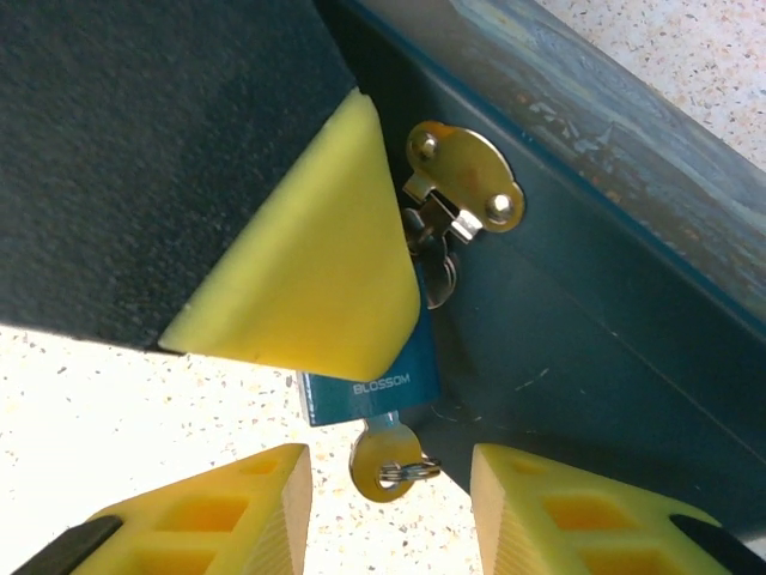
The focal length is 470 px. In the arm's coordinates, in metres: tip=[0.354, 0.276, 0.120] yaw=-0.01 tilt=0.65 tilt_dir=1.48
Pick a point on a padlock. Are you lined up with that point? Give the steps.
Padlock: at (374, 388)
Spot straight below the gripper: (390, 463)
Gap right in the image ~ -0.004 m
Gap up in the image ~ 0.016 m
Image right, in the arm's axes = (cos(yaw), sin(yaw)) = (cos(-0.01), sin(-0.01)) = (1.000, -0.010)
Image up, in the arm's axes = (-sin(yaw), cos(yaw)) = (0.010, 1.000)
Move = gap right * image right + gap up * image up = -0.004 * (1.000, -0.010) + 0.016 * (0.010, 1.000) = (-0.004, 0.016) m
Target = tip + move = (0.354, 0.276) + (-0.004, 0.016) = (0.350, 0.292) m
Distance to move = sqrt((-0.004)**2 + 0.016**2) = 0.016 m
Lined up (within 0.02 m)? 0.016 < 0.02, so yes
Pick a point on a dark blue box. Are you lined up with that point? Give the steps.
Dark blue box: at (575, 346)
Spot straight below the gripper: (390, 463)
Gap right in the image ~ 0.030 m
Gap up in the image ~ 0.022 m
Image right, in the arm's axes = (cos(yaw), sin(yaw)) = (cos(-0.01), sin(-0.01)) = (1.000, -0.010)
Image up, in the arm's axes = (-sin(yaw), cos(yaw)) = (0.010, 1.000)
Move = gap right * image right + gap up * image up = 0.030 * (1.000, -0.010) + 0.022 * (0.010, 1.000) = (0.030, 0.022) m
Target = tip + move = (0.354, 0.276) + (0.030, 0.022) = (0.384, 0.298) m
Distance to move = sqrt(0.030**2 + 0.022**2) = 0.037 m
Lined up (within 0.02 m)? 0.037 >= 0.02, so no
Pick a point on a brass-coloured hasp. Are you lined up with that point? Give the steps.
Brass-coloured hasp: at (467, 180)
Spot straight below the gripper: (390, 463)
Gap right in the image ~ 0.011 m
Gap up in the image ~ 0.047 m
Image right, in the arm's axes = (cos(yaw), sin(yaw)) = (cos(-0.01), sin(-0.01)) = (1.000, -0.010)
Image up, in the arm's axes = (-sin(yaw), cos(yaw)) = (0.010, 1.000)
Move = gap right * image right + gap up * image up = 0.011 * (1.000, -0.010) + 0.047 * (0.010, 1.000) = (0.011, 0.047) m
Target = tip + move = (0.354, 0.276) + (0.011, 0.047) = (0.365, 0.323) m
Distance to move = sqrt(0.011**2 + 0.047**2) = 0.048 m
Lined up (within 0.02 m)? 0.048 >= 0.02, so no
